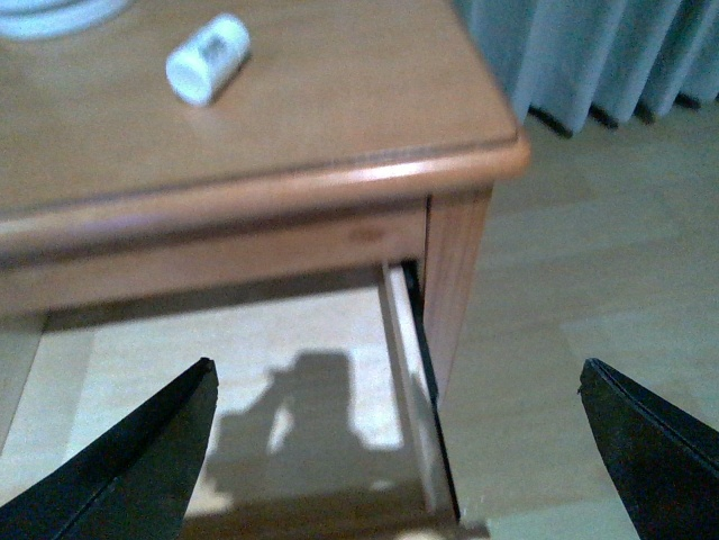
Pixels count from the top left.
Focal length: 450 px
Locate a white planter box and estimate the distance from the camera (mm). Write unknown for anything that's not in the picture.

unknown

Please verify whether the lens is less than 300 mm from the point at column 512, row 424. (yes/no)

no

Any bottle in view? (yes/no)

yes

